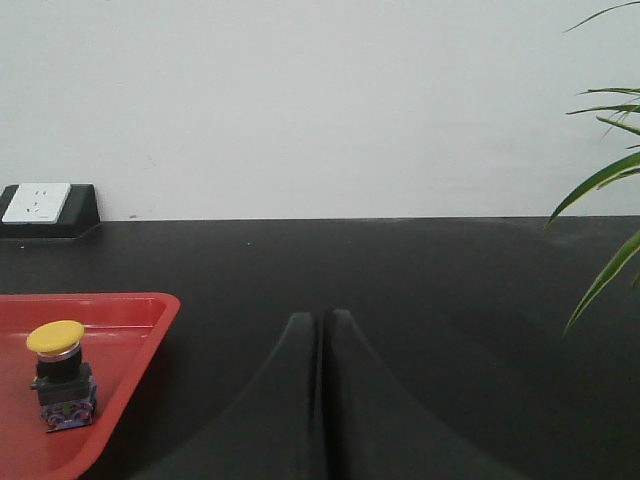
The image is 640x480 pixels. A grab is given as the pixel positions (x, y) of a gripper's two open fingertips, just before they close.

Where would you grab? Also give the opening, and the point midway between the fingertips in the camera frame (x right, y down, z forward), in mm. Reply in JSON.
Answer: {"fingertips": [[31, 397], [92, 341]], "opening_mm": 73, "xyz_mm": [-193, 108, 379]}

